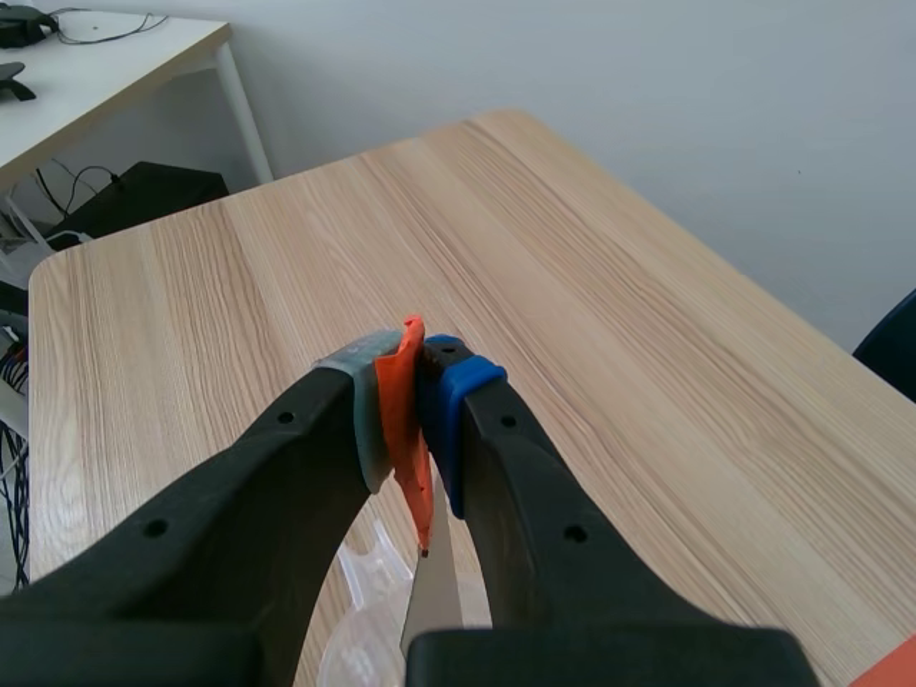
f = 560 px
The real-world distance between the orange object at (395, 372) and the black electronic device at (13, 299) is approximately 41.4 inches.
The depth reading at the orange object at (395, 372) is 4.4 inches.
